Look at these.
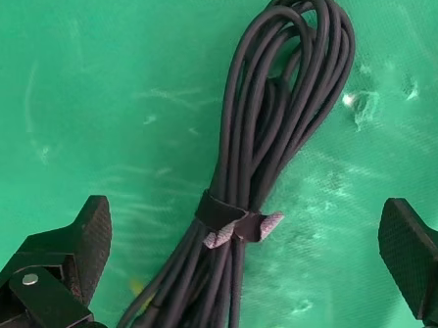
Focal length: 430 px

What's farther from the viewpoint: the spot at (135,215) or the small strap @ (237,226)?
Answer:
the spot at (135,215)
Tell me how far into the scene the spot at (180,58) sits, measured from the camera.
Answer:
181 mm
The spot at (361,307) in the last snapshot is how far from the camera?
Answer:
196 mm
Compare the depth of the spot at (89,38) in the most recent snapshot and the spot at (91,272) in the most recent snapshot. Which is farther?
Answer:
the spot at (89,38) in the most recent snapshot
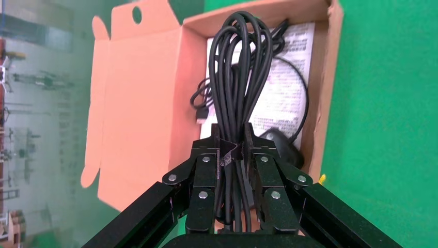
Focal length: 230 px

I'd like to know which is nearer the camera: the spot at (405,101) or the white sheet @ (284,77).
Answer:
the spot at (405,101)
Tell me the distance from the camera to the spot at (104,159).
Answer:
400 mm
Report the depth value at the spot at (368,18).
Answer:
193 mm
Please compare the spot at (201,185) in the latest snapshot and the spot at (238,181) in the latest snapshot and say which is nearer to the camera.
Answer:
the spot at (201,185) in the latest snapshot
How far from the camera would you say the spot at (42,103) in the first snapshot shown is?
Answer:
184 mm
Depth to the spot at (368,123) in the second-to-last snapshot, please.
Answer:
184 mm
